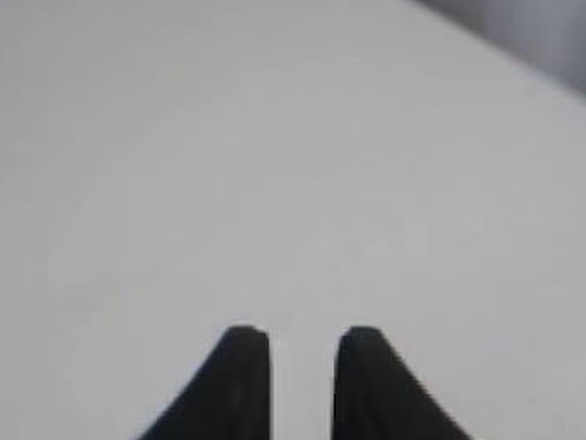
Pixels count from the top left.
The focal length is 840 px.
Q1. I'd like the distance from the camera to the spot at pixel (x=326, y=33). Roughly is fine. Write numbers in words.
A1. Sixty-eight centimetres.

Q2. Work out how far the spot at pixel (x=300, y=132) is from the camera's viewpoint. Roughly is fine. Write numbers in words.
A2. Fifty-seven centimetres.

Q3. Of the spot at pixel (x=143, y=399) and the spot at pixel (x=24, y=227), which sits deeper in the scene?
A3. The spot at pixel (x=24, y=227).

